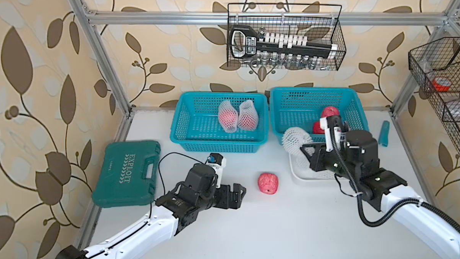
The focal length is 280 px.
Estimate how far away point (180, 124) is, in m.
1.084
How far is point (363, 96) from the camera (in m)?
1.205
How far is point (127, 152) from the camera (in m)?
1.031
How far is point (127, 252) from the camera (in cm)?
47.3
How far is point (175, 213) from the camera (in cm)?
58.8
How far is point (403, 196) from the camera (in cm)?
55.2
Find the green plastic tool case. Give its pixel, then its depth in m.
(128, 175), 0.965 m
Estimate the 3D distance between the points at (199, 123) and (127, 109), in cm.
34.1
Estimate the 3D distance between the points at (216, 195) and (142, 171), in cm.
36.9
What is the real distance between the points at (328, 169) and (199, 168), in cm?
33.2
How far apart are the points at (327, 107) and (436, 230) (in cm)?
71.3
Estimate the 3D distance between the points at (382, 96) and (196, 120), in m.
0.808
